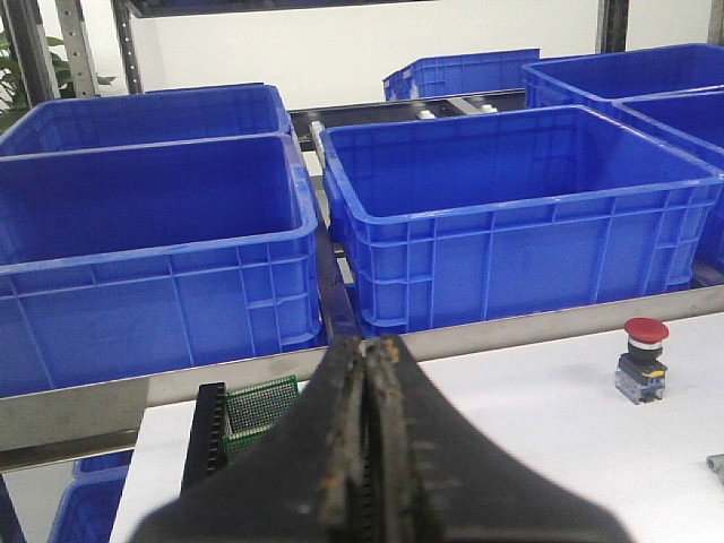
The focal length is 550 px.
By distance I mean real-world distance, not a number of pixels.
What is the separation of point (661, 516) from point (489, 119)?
588mm

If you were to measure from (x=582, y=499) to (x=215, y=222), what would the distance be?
0.820 m

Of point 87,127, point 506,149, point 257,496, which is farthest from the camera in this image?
point 87,127

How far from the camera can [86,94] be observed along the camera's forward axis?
4.814 feet

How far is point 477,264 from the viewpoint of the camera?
606mm

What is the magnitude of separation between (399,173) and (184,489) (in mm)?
594

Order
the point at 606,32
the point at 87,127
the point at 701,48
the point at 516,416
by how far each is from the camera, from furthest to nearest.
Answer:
the point at 606,32, the point at 701,48, the point at 87,127, the point at 516,416

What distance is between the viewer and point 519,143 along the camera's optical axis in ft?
2.880

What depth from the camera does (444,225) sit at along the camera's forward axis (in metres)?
0.571

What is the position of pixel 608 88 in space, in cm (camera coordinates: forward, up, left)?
(118.5, 33.4, -51.9)

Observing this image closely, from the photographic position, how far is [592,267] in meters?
0.641

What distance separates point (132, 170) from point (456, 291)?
1.588 ft

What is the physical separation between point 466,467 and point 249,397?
16.21 inches

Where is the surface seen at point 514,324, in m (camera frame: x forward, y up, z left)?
(0.643, -0.090, -0.175)

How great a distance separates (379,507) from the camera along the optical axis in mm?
92

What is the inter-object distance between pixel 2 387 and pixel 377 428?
0.606 metres

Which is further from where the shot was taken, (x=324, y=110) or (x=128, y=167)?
(x=324, y=110)

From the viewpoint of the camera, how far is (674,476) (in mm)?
446

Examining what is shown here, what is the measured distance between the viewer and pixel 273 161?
814 mm

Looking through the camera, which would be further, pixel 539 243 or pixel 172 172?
pixel 172 172

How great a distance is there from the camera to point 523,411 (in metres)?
0.538

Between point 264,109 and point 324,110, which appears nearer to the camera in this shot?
point 264,109

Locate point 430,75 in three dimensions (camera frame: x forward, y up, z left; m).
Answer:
(1.816, 0.559, -0.220)
